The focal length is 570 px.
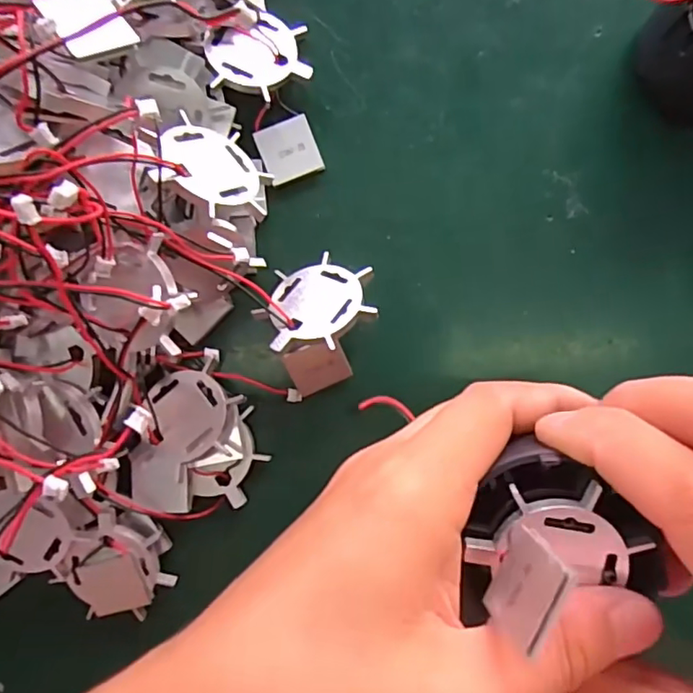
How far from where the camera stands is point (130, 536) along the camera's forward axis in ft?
0.650

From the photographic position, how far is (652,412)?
0.442 ft

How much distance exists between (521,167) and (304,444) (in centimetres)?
13.0

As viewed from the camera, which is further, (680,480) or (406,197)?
(406,197)

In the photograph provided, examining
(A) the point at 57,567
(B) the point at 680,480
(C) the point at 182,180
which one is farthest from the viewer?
(A) the point at 57,567

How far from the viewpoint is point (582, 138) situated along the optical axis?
0.211m

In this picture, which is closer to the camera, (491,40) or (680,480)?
(680,480)

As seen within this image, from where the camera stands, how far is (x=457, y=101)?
0.698 feet

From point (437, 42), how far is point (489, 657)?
201mm

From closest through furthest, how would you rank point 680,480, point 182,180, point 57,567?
point 680,480 → point 182,180 → point 57,567

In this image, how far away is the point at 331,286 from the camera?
19.9 cm

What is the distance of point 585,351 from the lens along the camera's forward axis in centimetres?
21.1

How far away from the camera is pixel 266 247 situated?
211 millimetres

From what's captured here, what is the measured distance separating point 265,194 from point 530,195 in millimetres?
98

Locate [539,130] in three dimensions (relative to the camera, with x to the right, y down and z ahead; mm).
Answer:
(71, -80, 212)

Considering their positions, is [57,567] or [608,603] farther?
[57,567]

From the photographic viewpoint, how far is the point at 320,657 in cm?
11.3

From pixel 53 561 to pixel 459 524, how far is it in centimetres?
14.5

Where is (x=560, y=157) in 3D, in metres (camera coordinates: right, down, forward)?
(0.079, -0.070, 0.212)

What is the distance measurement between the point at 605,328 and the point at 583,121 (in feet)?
0.250

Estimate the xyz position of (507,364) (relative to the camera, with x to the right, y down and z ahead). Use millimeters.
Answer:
(59, 7, 212)

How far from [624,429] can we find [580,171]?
0.118 meters

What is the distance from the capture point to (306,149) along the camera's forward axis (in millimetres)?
209
